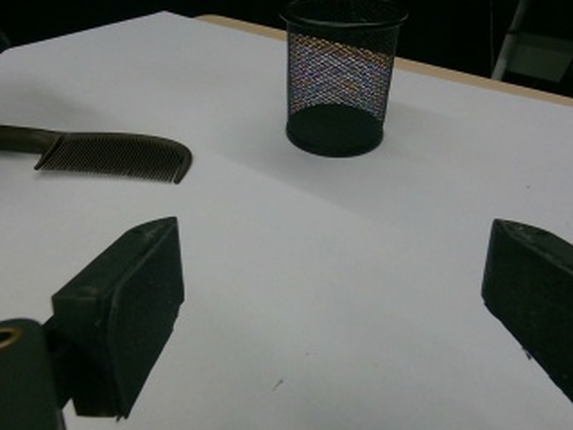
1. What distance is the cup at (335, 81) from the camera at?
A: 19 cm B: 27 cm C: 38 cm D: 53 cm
B: 27 cm
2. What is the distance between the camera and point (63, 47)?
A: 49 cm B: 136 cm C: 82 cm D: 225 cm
A: 49 cm
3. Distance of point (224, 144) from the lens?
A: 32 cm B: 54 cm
A: 32 cm
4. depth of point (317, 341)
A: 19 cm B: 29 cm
A: 19 cm
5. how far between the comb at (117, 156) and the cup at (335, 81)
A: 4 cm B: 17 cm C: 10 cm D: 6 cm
B: 17 cm
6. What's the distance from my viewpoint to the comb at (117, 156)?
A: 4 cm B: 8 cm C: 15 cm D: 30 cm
D: 30 cm
